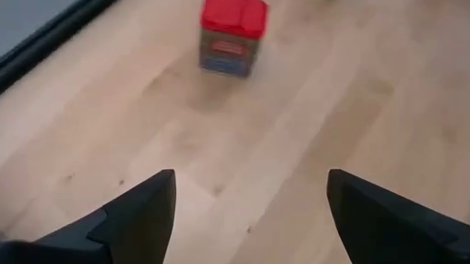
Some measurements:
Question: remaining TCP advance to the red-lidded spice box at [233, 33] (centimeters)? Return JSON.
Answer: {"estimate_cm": 20.7}

